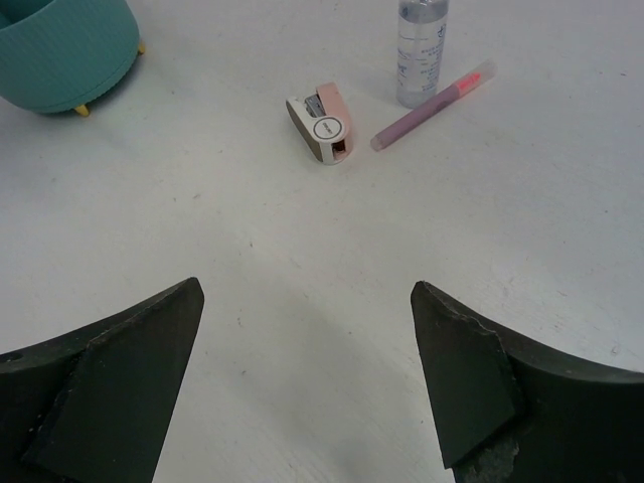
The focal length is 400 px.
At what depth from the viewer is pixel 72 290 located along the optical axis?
29.4cm

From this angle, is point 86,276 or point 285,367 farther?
point 86,276

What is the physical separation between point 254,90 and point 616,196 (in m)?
0.294

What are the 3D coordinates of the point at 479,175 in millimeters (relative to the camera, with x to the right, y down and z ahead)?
(113, -52, 282)

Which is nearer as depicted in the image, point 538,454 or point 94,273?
point 538,454

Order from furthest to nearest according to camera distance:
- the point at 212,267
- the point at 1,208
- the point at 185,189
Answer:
the point at 1,208
the point at 185,189
the point at 212,267

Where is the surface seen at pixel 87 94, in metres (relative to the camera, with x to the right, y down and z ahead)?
(-0.213, -0.139, 0.353)

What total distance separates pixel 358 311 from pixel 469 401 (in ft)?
0.525

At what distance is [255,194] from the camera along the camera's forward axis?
0.305 meters

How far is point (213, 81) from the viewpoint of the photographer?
1.203ft

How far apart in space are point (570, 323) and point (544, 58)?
0.720 feet

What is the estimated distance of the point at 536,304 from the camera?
23.8 cm

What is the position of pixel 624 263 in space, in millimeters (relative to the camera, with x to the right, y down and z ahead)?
(187, 10, 240)

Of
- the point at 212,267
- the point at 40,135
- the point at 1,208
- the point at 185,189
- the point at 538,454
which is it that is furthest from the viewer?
the point at 40,135

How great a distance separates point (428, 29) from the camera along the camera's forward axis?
0.833 ft

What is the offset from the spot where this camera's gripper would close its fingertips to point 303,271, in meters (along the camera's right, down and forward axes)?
(-0.007, 0.000, 0.122)

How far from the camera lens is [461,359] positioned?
99mm

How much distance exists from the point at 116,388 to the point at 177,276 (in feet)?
0.672

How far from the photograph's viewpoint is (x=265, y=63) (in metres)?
0.365

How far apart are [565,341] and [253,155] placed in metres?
0.255

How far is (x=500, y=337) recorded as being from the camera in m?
0.092

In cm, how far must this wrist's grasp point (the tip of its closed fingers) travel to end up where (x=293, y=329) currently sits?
11.3

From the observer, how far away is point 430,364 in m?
0.128

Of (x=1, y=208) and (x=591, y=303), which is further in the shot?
(x=1, y=208)

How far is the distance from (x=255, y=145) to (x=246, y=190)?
1.73 inches

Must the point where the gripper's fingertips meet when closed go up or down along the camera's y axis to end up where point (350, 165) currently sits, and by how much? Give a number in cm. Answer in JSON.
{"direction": "up", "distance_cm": 7.9}

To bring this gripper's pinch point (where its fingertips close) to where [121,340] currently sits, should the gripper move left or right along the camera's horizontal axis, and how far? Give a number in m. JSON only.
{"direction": "left", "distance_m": 0.040}
